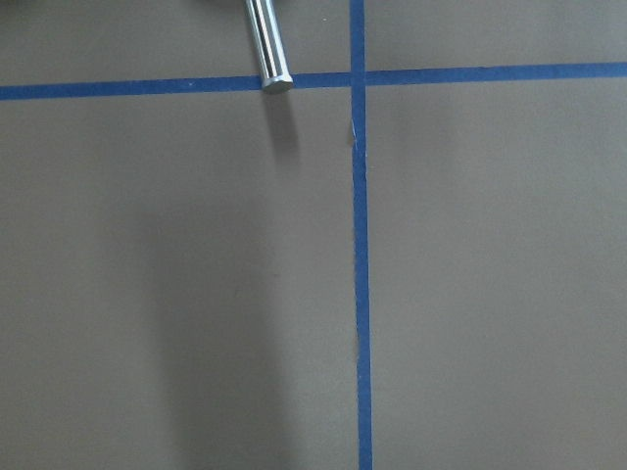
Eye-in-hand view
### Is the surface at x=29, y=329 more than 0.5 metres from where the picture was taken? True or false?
false

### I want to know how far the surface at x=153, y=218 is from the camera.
33.1 centimetres

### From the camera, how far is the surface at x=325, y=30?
31.6 centimetres

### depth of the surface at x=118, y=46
32.1 centimetres

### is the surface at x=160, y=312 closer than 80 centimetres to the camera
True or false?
true

